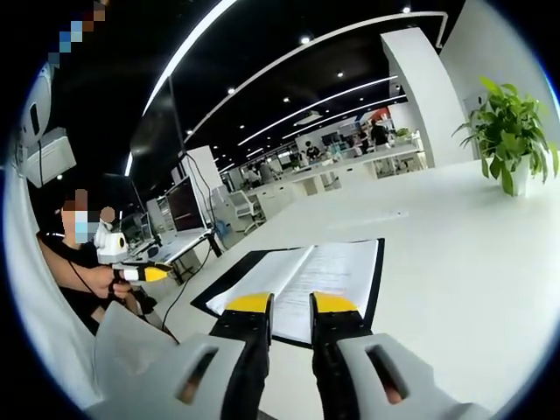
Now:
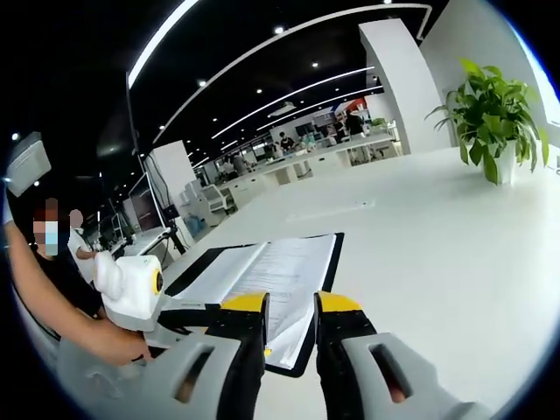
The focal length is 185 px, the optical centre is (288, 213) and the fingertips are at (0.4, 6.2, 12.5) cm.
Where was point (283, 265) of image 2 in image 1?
[334, 265]
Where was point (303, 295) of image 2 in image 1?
[357, 289]
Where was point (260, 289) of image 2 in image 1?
[315, 285]
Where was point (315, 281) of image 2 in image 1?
[365, 280]
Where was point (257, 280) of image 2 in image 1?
[312, 278]
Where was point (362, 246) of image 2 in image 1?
[402, 253]
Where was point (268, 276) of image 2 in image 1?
[322, 275]
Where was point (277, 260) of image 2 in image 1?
[328, 260]
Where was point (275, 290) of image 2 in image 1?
[330, 286]
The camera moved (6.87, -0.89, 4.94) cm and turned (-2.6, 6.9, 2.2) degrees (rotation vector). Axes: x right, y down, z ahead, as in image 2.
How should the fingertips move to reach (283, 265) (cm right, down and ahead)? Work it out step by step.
Same point in image 1: (334, 265)
Lens distortion: too large to triangulate
Estimated depth ≈ 35.9 cm
Right of the camera ≈ -1.0 cm
Down from the camera ≈ 10.3 cm
From the fingertips = (right, down, depth) - fingertips = (-1.0, 10.3, 35.9) - (0.4, 6.2, 12.5) = (-1.4, 4.1, 23.4) cm
Between the fingers? no
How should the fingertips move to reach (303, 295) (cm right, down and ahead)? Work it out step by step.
Same point in image 1: (357, 289)
Lens distortion: too large to triangulate
Estimated depth ≈ 26.4 cm
Right of the camera ≈ 2.3 cm
Down from the camera ≈ 12.5 cm
From the fingertips = (right, down, depth) - fingertips = (2.3, 12.5, 26.4) - (0.4, 6.2, 12.5) = (1.9, 6.3, 13.9) cm
Between the fingers? no
